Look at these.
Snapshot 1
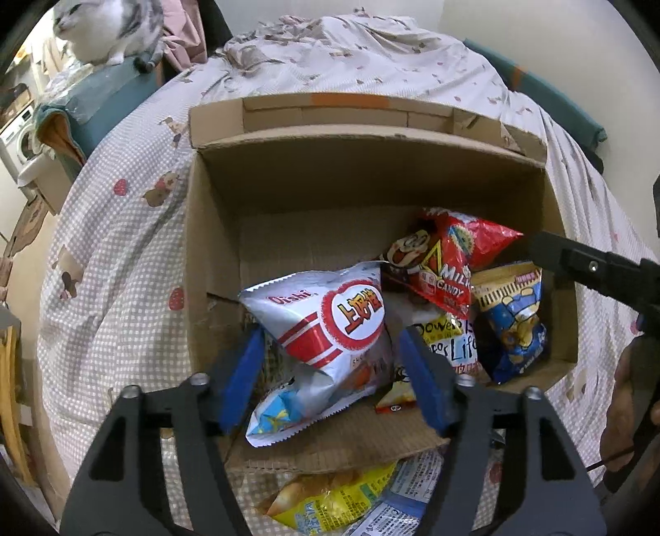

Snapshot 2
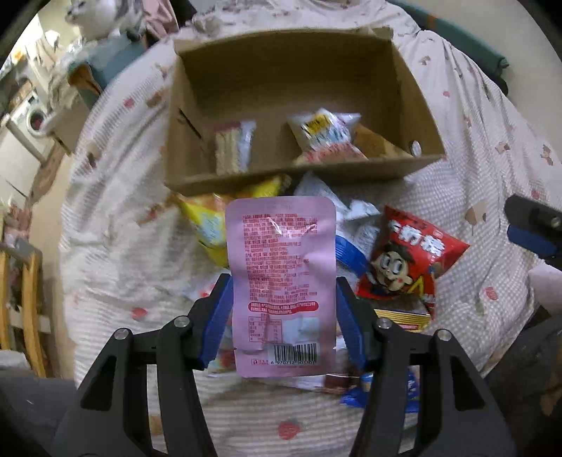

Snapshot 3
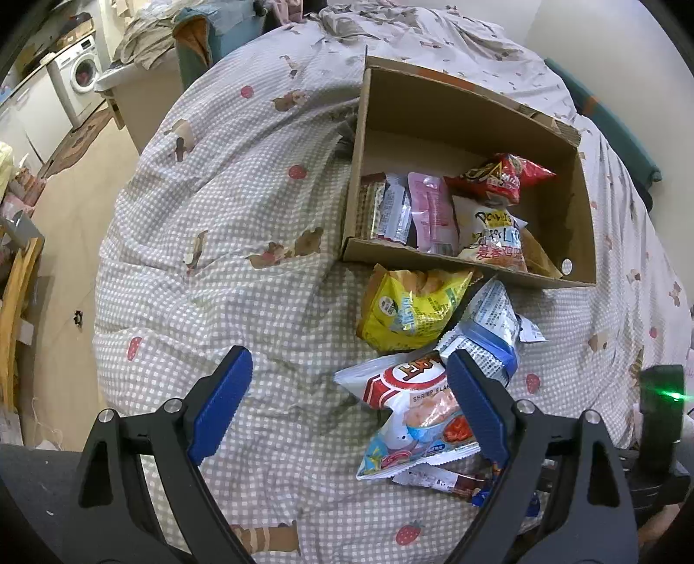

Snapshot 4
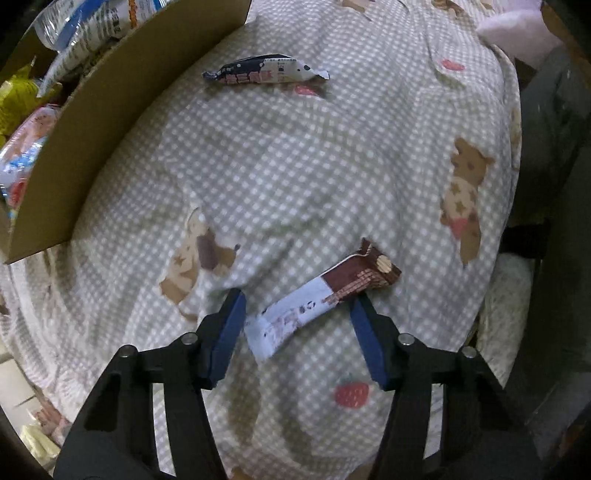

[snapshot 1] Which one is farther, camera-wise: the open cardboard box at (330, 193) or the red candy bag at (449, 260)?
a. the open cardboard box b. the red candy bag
a

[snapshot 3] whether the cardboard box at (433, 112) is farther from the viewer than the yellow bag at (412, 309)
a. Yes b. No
a

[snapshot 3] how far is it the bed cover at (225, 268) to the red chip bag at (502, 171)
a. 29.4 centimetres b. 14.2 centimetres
a

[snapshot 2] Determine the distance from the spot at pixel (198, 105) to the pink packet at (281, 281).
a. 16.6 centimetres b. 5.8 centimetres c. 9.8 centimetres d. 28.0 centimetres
d

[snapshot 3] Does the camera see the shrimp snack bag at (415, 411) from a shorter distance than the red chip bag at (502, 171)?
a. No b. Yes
b

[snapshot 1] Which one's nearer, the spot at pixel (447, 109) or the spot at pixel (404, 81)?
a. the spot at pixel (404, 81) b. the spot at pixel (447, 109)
b

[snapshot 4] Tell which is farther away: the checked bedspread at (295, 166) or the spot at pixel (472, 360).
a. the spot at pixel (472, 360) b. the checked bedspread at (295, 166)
b

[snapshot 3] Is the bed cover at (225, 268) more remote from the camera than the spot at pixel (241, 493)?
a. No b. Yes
b

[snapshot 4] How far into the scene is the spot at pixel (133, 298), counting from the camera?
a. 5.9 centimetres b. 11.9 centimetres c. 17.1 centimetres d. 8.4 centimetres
b

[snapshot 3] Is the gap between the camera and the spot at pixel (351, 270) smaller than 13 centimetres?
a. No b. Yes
a

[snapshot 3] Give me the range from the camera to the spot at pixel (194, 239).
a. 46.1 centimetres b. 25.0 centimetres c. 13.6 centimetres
b

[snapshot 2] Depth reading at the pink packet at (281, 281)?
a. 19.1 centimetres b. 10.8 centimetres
b

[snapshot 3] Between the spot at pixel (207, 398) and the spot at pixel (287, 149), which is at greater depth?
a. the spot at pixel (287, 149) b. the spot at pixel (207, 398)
a

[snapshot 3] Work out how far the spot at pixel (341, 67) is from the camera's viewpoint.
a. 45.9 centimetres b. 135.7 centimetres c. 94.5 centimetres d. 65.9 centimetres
a

